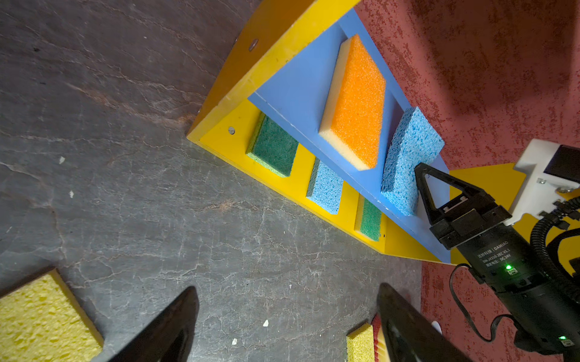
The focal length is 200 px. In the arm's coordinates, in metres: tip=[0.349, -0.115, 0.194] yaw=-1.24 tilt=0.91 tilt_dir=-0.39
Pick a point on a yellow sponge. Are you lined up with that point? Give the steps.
Yellow sponge: pixel (47, 329)
Spot straight below the gripper: (180, 251)
Gap right in the image ~ -0.092 m
Gap up in the image ~ -0.044 m
Image right, in the arm's axes = (cos(yaw), sin(yaw)) = (cos(-1.24), sin(-1.24)) = (0.325, -0.946)
Image up, in the arm's axes = (-sin(yaw), cos(yaw)) = (0.946, 0.325)
Move = gap right * image right + gap up * image up = -0.092 * (0.325, -0.946) + (-0.044) * (0.946, 0.325) = (-0.072, 0.073) m
Goal = tip + move = (0.349, -0.115) + (-0.072, 0.073) = (0.277, -0.042) m
Length of the move = sqrt((-0.072)**2 + 0.073**2) = 0.103 m
Lined up (within 0.02 m)? 0.103 >= 0.02, so no
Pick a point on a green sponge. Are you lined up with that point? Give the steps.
Green sponge: pixel (272, 146)
Spot straight below the gripper: (180, 251)
Gap right in the image ~ 0.104 m
Gap up in the image ~ 0.129 m
Image right, in the arm's axes = (cos(yaw), sin(yaw)) = (cos(-1.24), sin(-1.24)) = (0.325, -0.946)
Image up, in the arm's axes = (-sin(yaw), cos(yaw)) = (0.946, 0.325)
Move = gap right * image right + gap up * image up = 0.104 * (0.325, -0.946) + 0.129 * (0.946, 0.325) = (0.156, -0.056) m
Goal = tip + move = (0.349, -0.115) + (0.156, -0.056) = (0.505, -0.171) m
Length of the move = sqrt(0.156**2 + (-0.056)**2) = 0.166 m
Lined up (within 0.02 m)? 0.166 >= 0.02, so no
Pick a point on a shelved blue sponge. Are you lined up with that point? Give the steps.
Shelved blue sponge: pixel (417, 144)
Spot straight below the gripper: (180, 251)
Gap right in the image ~ 0.242 m
Gap up in the image ~ 0.125 m
Image right, in the arm's axes = (cos(yaw), sin(yaw)) = (cos(-1.24), sin(-1.24)) = (0.325, -0.946)
Image up, in the arm's axes = (-sin(yaw), cos(yaw)) = (0.946, 0.325)
Move = gap right * image right + gap up * image up = 0.242 * (0.325, -0.946) + 0.125 * (0.946, 0.325) = (0.197, -0.188) m
Goal = tip + move = (0.349, -0.115) + (0.197, -0.188) = (0.546, -0.303) m
Length of the move = sqrt(0.197**2 + (-0.188)**2) = 0.272 m
Lined up (within 0.02 m)? 0.272 >= 0.02, so no
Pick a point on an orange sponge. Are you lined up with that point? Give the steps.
Orange sponge: pixel (351, 125)
Spot straight below the gripper: (180, 251)
Gap right in the image ~ 0.096 m
Gap up in the image ~ 0.113 m
Image right, in the arm's axes = (cos(yaw), sin(yaw)) = (cos(-1.24), sin(-1.24)) = (0.325, -0.946)
Image up, in the arm's axes = (-sin(yaw), cos(yaw)) = (0.946, 0.325)
Move = gap right * image right + gap up * image up = 0.096 * (0.325, -0.946) + 0.113 * (0.946, 0.325) = (0.138, -0.054) m
Goal = tip + move = (0.349, -0.115) + (0.138, -0.054) = (0.487, -0.169) m
Length of the move = sqrt(0.138**2 + (-0.054)**2) = 0.148 m
Lined up (within 0.02 m)? 0.148 >= 0.02, so no
